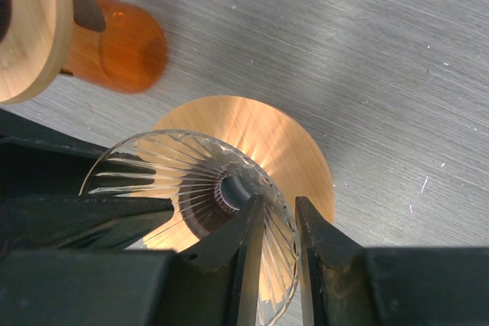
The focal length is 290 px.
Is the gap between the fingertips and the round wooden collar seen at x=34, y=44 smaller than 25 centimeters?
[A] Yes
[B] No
[A]

